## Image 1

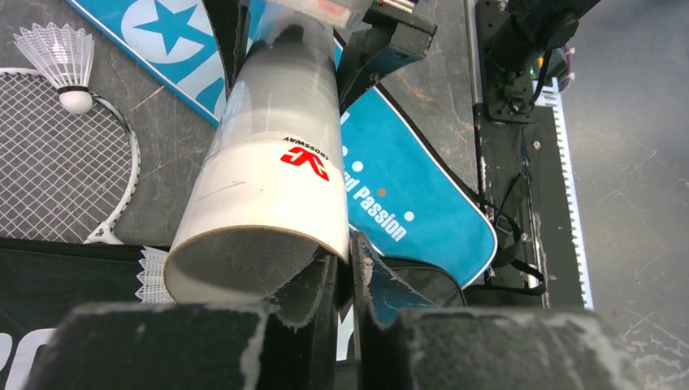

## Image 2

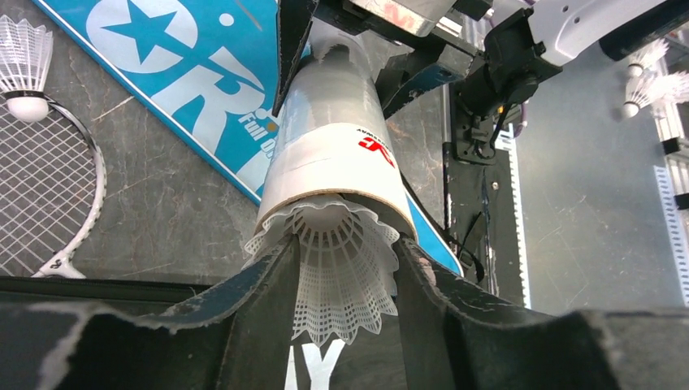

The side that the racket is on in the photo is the left.
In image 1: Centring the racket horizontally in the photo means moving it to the right.
